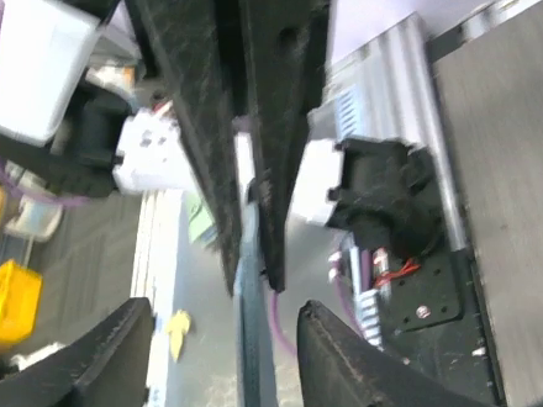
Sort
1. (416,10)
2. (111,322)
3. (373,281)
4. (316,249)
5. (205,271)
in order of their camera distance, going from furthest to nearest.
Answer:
(205,271), (416,10), (316,249), (373,281), (111,322)

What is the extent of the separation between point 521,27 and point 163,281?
0.602 meters

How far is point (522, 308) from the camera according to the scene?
468mm

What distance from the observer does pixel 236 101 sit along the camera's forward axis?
0.169m

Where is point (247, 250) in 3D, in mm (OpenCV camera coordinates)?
(-7, 14, 157)

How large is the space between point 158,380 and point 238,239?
0.669 metres

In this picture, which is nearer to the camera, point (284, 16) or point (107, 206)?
point (284, 16)

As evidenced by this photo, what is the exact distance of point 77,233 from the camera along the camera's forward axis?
10.721 feet

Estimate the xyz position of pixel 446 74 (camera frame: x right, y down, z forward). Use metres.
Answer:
(0.198, -0.146, 0.639)

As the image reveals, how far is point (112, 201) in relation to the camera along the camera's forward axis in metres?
3.079

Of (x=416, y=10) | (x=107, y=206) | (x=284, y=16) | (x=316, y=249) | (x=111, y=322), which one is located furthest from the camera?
(x=107, y=206)

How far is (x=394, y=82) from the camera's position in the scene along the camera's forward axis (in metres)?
0.690

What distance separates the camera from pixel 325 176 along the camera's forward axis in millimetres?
465

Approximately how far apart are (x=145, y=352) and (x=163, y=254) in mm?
782

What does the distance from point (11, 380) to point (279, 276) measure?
0.103 metres

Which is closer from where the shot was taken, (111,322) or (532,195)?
(111,322)

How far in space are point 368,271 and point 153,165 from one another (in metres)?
0.267

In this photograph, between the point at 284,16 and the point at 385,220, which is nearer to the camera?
the point at 284,16

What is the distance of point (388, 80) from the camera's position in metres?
0.699

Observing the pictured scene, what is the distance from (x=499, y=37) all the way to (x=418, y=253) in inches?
10.17

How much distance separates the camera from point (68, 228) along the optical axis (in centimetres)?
340.6

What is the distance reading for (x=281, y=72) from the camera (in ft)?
0.526

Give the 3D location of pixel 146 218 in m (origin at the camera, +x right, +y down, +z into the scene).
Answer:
(-0.237, 0.030, 0.993)
